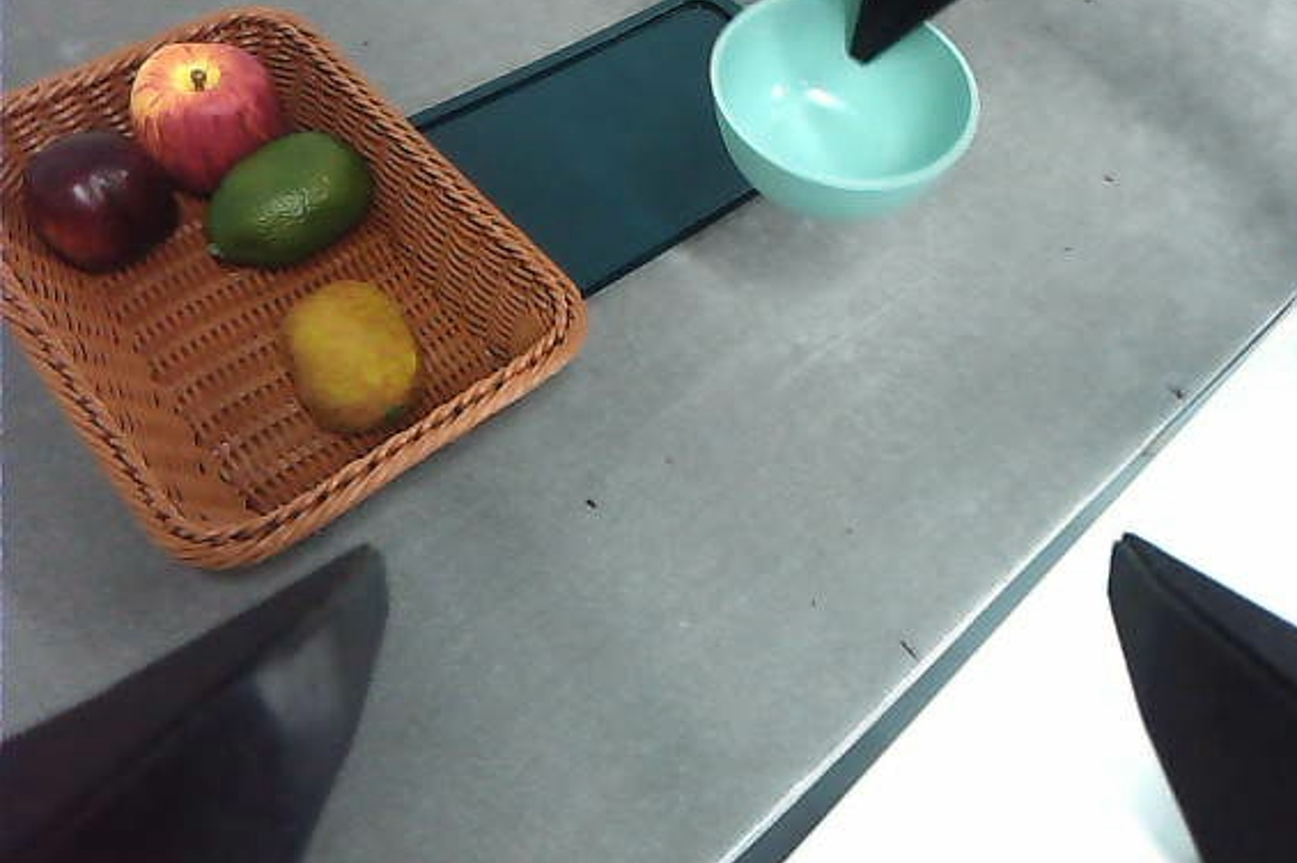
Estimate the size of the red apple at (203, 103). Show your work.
Real size ≈ 6.8 cm
Endpoints: (147, 151), (256, 60)
Apparent size = √((256 − 147)² + (151 − 60)²) = 142 px
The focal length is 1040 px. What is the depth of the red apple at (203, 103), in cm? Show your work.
Distance = focal length × real size ÷ apparent size = 1040 × 6.8 ÷ 142 = 49.8 cm
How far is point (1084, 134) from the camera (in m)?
0.69
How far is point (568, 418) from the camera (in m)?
0.51
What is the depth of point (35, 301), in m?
0.45
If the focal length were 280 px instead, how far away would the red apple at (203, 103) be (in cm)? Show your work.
Distance = focal length × real size ÷ apparent size = 280 × 6.8 ÷ 142 = 13.4 cm
